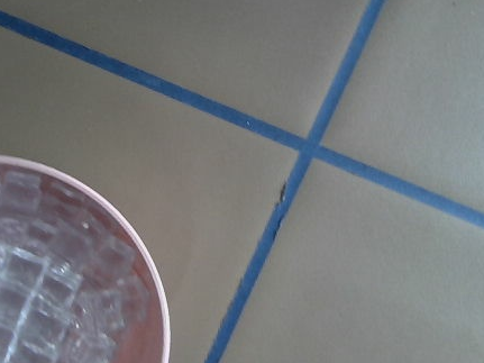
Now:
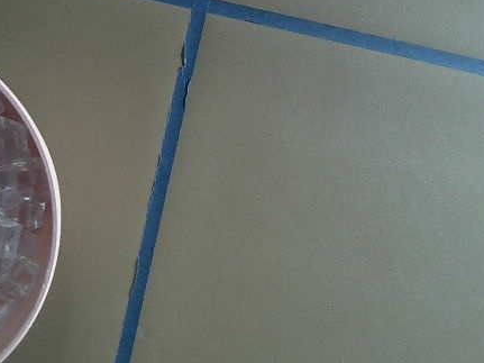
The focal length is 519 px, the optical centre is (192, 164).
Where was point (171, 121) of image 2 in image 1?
[259, 251]
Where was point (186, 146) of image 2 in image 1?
[269, 276]
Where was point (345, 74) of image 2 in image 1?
[429, 236]
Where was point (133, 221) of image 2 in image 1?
[205, 334]
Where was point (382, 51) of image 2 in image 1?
[468, 221]
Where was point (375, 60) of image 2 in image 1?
[460, 228]
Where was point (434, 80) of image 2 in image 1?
out of view
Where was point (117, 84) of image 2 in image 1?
[216, 208]
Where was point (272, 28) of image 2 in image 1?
[370, 182]
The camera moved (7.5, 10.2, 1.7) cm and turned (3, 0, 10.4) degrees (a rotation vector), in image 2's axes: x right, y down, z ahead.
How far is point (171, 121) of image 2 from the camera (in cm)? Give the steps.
Same point in image 1: (259, 251)
Lens distortion: small
Corrected for the turn = (259, 251) rotated by (-3, 0, -10.4) degrees = (277, 265)
Disparity in y = 265 - 121 = 144 px
Pixels from centre = 265 - 164 = 101 px
Depth = (focal length * move down - pixels from centre * move ahead) / disparity = (519 * 10.2 - 101 * 1.7) / 144 = (5293.8 - 171.7) / 144 = 5122.1 / 144 = 35.6 cm
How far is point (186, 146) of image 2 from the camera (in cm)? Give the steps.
Same point in image 1: (269, 276)
Lens distortion: small
Corrected for the turn = (269, 276) rotated by (-3, 0, -10.4) degrees = (292, 289)
Disparity in y = 289 - 146 = 143 px
Pixels from centre = 289 - 164 = 125 px
Depth = (focal length * move down - pixels from centre * move ahead) / disparity = (519 * 10.2 - 125 * 1.7) / 143 = (5293.8 - 212.5) / 143 = 5081.3 / 143 = 35.5 cm
